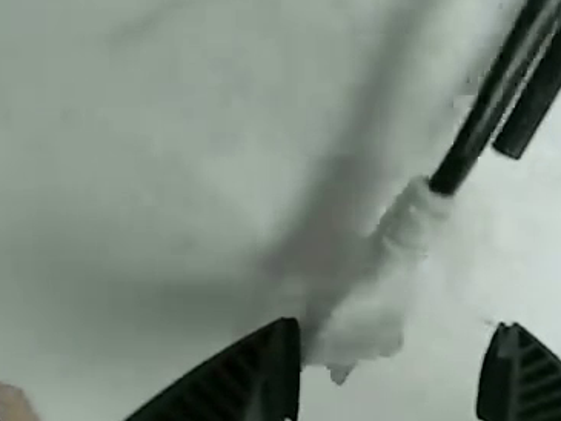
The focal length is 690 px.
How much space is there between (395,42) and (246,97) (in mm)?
25

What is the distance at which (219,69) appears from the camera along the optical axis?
110mm

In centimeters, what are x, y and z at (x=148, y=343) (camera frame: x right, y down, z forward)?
(-2.6, 2.7, 13.9)

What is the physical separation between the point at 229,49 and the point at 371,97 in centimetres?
2.3

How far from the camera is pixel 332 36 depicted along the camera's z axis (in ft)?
0.352

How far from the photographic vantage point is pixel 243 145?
117 mm

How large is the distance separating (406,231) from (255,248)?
0.028m

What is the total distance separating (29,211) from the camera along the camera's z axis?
0.405 feet

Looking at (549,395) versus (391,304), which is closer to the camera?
(549,395)

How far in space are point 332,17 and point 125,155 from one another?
4.1cm

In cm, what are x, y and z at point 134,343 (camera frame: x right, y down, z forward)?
(-2.9, 2.6, 13.9)

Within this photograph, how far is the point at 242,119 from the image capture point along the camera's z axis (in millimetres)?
114

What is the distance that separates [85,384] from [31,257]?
3.3 centimetres

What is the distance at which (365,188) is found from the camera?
12.1 centimetres

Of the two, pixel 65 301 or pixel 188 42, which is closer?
pixel 188 42

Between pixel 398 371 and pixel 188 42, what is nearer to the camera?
pixel 188 42

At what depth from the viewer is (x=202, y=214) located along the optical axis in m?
0.124

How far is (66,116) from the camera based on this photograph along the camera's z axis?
0.114 metres

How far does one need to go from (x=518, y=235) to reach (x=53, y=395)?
0.100 meters

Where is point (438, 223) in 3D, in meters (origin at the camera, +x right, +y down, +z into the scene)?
(0.027, 0.002, 0.117)

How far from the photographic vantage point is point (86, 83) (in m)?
0.111
